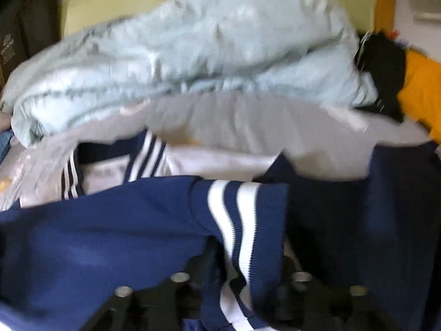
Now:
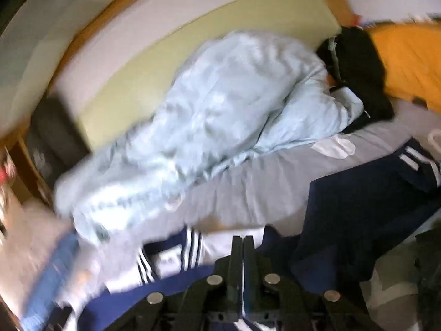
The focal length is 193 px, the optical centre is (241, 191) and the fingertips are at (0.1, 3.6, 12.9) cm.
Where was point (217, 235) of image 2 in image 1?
[188, 150]
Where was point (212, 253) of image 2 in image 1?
[176, 170]
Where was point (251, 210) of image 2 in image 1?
[241, 135]
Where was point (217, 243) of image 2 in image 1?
[186, 159]
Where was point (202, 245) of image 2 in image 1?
[165, 158]
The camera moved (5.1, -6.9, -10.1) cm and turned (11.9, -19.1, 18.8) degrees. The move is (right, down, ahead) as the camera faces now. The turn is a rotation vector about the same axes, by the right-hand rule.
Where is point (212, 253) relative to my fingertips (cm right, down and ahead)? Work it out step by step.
Match in image 1: (176, 170)
Lens distortion: small
Without the rotation = (176, 170) rotated by (-11.9, 19.1, -18.8) degrees = (245, 221)
Disparity in x = 245 - 212 = 33 px
Pixels from centre = 245 - 241 = 4 px
Depth = (focal length · move right - pixels from centre · move ahead) / disparity = (193 · 5.1 - 4 · (-10.1)) / 33 = (984.3 - (-40.4)) / 33 = 1024.7 / 33 = 31.1 cm
Right of the camera ≈ -4.9 cm
Down from the camera ≈ 10.4 cm
Offset = (right, down, depth) - fingertips = (-4.9, 10.4, 31.1) - (0.1, 3.6, 12.9) = (-5.0, 6.8, 18.2) cm
Between the fingers? no
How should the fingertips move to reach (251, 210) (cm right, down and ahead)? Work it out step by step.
Match in image 1: (241, 135)
Lens distortion: small
Without the rotation = (241, 135) rotated by (-11.9, 19.1, -18.8) degrees = (293, 167)
Disparity in y = 167 - 210 = -43 px
Pixels from centre = 167 - 191 = -24 px
Depth = (focal length · move down - pixels from centre · move ahead) / disparity = (193 · (-6.9) - (-24) · (-10.1)) / (-43) = (-1331.7 - 242.4) / (-43) = -1574.1 / (-43) = 36.6 cm
Right of the camera = (x - centre x) · depth / focal length = (251 - 241) · 36.6 / 193 = 1.9 cm
Down from the camera = (y - centre y) · depth / focal length = (210 - 191) · 36.6 / 193 = 3.6 cm
Offset = (right, down, depth) - fingertips = (1.9, 3.6, 36.6) - (0.1, 3.6, 12.9) = (1.8, 0.0, 23.7) cm
Between the fingers? no
